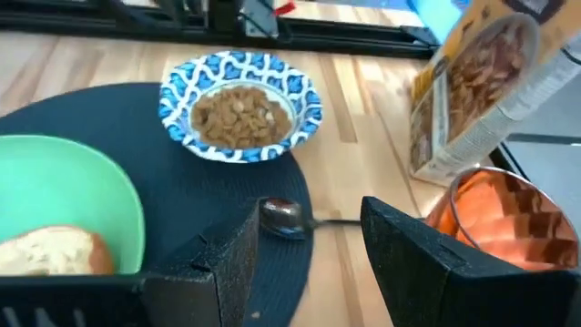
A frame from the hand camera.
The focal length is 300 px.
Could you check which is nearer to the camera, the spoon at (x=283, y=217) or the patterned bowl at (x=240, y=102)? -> the spoon
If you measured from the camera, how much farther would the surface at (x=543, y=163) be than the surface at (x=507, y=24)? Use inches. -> 4.3in
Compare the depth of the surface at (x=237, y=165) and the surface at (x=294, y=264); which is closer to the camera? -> the surface at (x=294, y=264)
